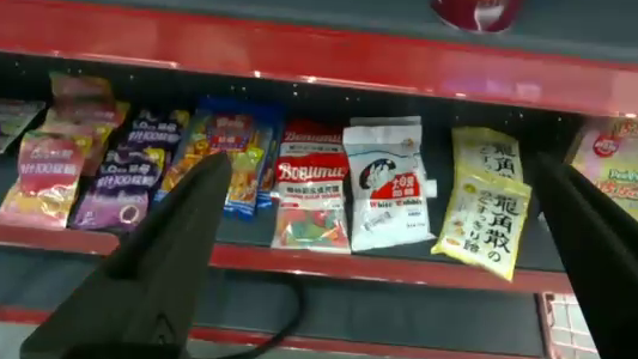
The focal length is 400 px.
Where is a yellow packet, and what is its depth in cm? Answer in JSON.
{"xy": [479, 238], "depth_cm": 64.4}
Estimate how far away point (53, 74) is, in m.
0.754
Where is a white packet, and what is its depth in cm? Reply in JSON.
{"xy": [392, 224], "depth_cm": 64.9}
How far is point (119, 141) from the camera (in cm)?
71.8
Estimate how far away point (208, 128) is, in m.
0.706
